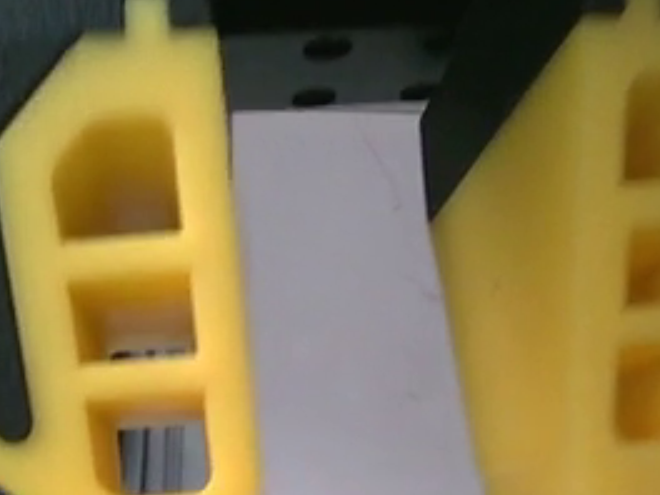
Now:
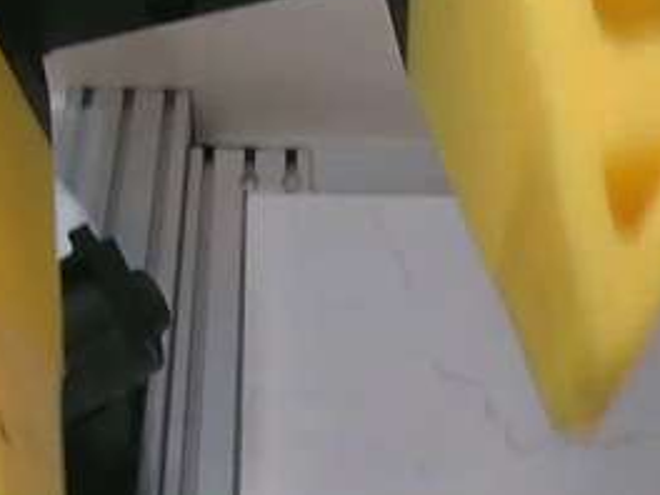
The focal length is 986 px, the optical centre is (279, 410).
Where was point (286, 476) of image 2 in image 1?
[274, 403]
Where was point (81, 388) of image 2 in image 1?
hidden
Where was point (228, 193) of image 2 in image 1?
hidden
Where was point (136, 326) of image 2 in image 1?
hidden
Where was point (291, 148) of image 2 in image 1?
hidden
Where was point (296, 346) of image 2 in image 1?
[283, 270]
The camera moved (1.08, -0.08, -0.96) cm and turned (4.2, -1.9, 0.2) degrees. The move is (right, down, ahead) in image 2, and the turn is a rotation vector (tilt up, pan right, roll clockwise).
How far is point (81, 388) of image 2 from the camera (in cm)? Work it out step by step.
Same point in image 1: hidden, so can't triangulate
Depth by eye ≈ 42.9 cm
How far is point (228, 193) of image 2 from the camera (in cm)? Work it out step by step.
Same point in image 1: hidden, so can't triangulate
Depth by eye ≈ 67.1 cm
